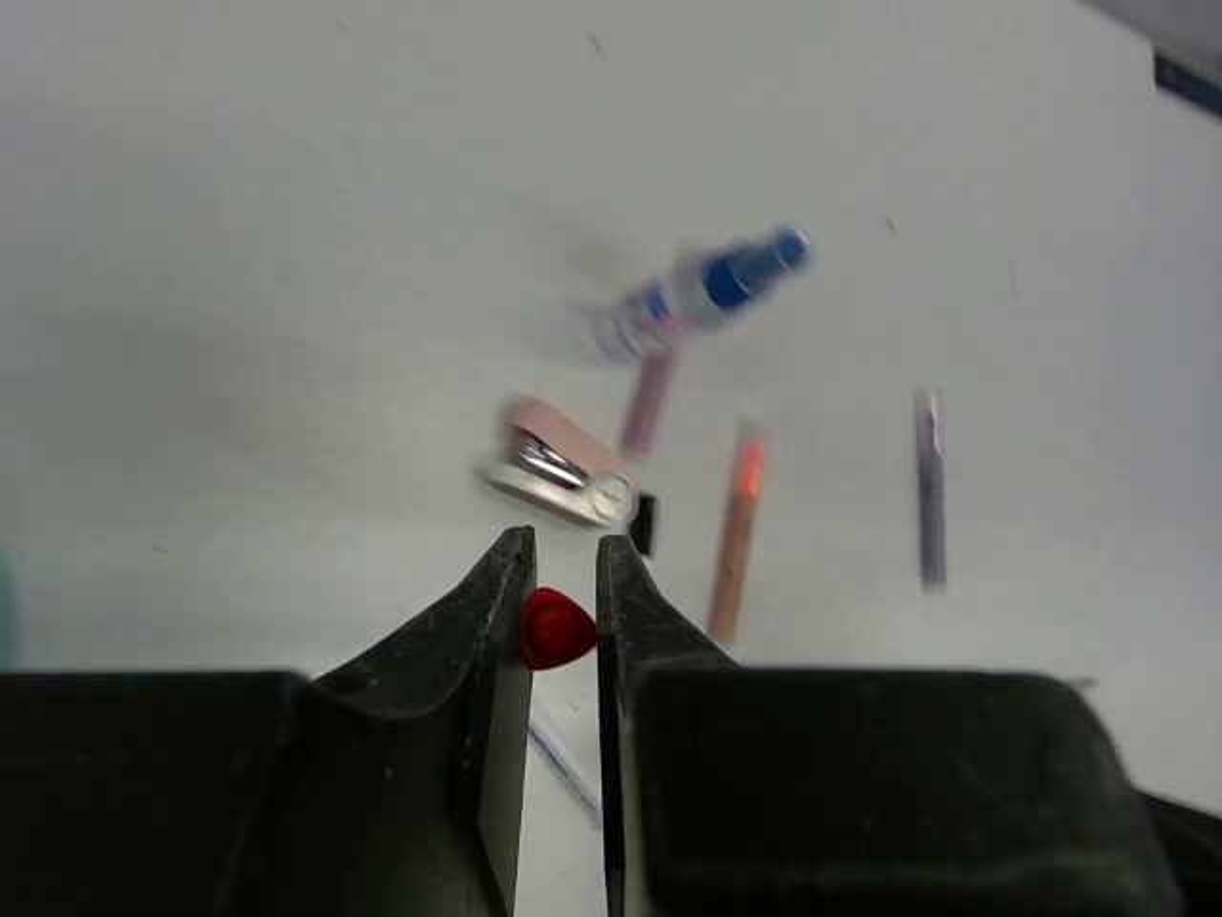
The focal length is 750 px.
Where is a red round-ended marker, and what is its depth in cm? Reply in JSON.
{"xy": [558, 629], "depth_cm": 11.7}
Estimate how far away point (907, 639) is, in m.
0.437
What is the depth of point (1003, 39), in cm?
50.7
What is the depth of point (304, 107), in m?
0.315
